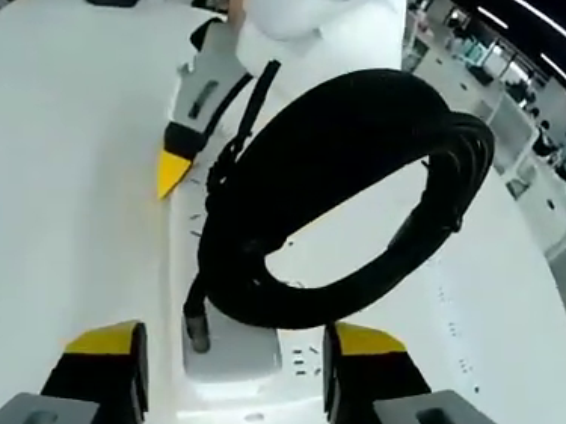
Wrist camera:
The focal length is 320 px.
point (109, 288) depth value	17.5 cm
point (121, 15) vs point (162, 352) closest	Point (162, 352)
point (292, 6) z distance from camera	8.3 cm
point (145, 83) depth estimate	30.9 cm
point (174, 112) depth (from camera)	17.5 cm
